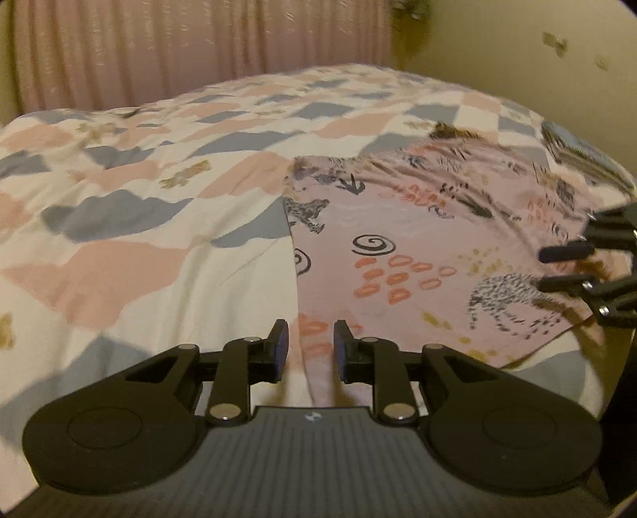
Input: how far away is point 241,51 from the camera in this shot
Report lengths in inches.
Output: About 57.4 inches from the camera.
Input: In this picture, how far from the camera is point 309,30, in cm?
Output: It's 155.6 centimetres away.
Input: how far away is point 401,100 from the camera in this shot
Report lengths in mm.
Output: Around 763 millimetres.
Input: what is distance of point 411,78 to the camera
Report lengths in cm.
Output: I'd estimate 118.1 centimetres.
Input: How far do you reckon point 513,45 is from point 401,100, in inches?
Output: That's roughly 60.4 inches.
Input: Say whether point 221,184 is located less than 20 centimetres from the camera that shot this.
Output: No
